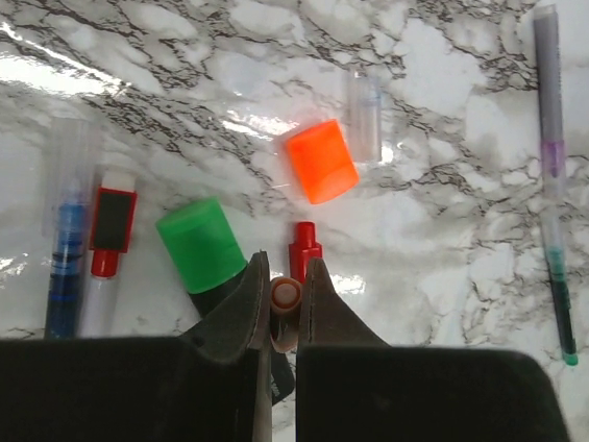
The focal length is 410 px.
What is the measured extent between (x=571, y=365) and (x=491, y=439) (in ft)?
1.219

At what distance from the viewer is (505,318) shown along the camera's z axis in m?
0.279

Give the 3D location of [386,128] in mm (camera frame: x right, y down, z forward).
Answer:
(47, -47, 205)

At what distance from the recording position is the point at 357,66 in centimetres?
19.1

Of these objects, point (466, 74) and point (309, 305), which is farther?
point (466, 74)

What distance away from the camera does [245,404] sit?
2.95 inches

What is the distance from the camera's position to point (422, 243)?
0.231 m

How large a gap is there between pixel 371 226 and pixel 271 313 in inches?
4.43

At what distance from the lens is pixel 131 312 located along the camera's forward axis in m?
0.172

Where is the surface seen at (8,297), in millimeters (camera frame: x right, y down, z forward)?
(-104, 28, 152)

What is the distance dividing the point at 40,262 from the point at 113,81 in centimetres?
7.2

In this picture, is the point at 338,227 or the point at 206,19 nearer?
the point at 206,19

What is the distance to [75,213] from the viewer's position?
0.484ft

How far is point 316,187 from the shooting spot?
182mm

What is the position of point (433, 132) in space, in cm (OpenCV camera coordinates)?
(7.6, -4.8, 21.9)

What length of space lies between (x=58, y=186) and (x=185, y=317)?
74 millimetres

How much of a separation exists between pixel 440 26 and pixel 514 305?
0.636 feet

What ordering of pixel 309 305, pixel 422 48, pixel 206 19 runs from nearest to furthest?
pixel 309 305 → pixel 206 19 → pixel 422 48

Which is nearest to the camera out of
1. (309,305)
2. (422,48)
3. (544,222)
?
(309,305)

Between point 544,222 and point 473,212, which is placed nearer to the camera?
point 473,212

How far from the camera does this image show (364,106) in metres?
0.188

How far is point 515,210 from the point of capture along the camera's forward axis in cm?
26.0

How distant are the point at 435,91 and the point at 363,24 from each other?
0.180ft
